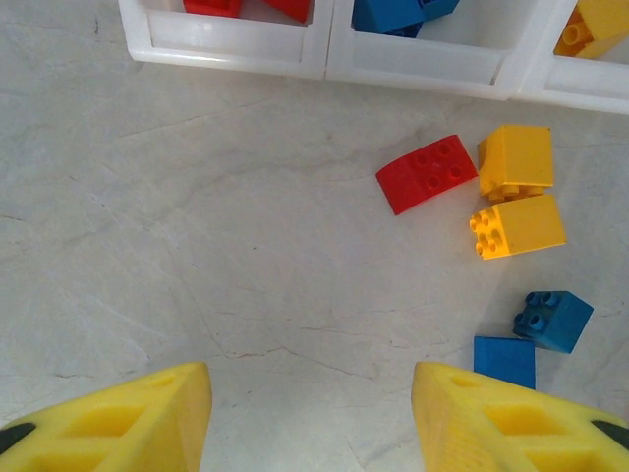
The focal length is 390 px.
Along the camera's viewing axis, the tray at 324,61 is 9.2in out.
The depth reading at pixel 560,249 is 10.3in.
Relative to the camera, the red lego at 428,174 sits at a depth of 9.6in.
